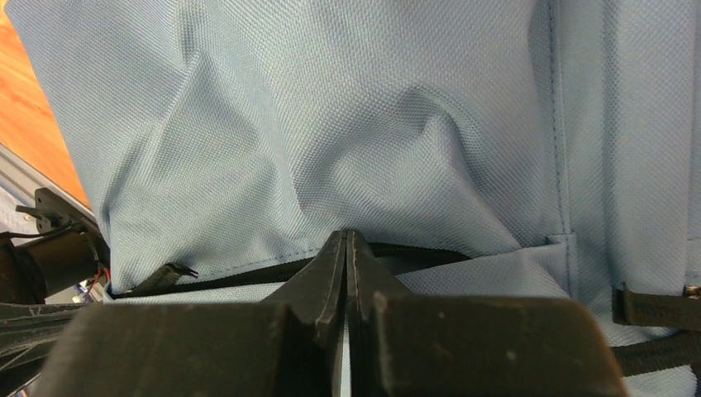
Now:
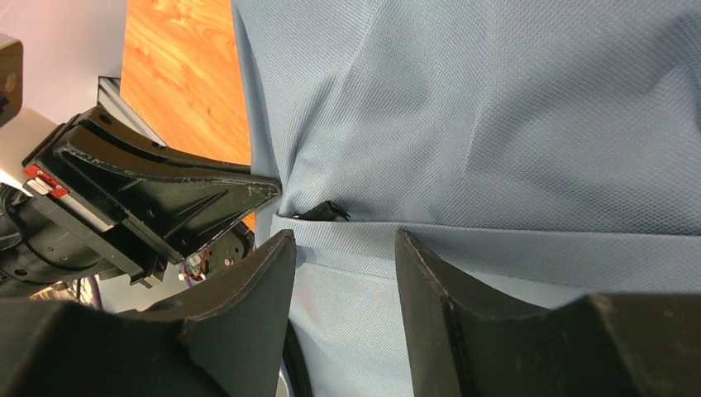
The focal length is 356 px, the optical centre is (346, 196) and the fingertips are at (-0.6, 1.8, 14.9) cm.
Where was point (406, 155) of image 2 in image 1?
[247, 195]
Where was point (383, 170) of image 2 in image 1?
[226, 215]
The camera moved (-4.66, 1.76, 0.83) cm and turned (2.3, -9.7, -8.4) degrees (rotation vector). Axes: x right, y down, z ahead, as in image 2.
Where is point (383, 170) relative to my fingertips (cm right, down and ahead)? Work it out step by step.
Match in image 1: (226, 215)
Lens distortion: small
With the camera's turn undone = (226, 215) rotated by (-2.3, 9.7, 8.4) degrees = (287, 216)
Parallax in x = 287 - 383 = -96 px
Pixels from centre = 287 - 346 = -59 px
Depth = (focal length * move right - pixels from centre * move ahead) / parallax = (356 * (-4.66) - (-59) * 0.83) / (-96) = (-1658.96 - (-48.97)) / (-96) = -1609.99 / (-96) = 16.8 cm
Right of the camera = (x - centre x) * depth / focal length = (383 - 346) * 16.8 / 356 = 1.7 cm
Down from the camera = (y - centre y) * depth / focal length = (170 - 196) * 16.8 / 356 = -1.2 cm
Offset = (right, down, depth) - fingertips = (1.7, -1.2, 16.8) - (-0.6, 1.8, 14.9) = (2.3, -3.0, 1.9) cm
Is that point where the fingertips would close? no
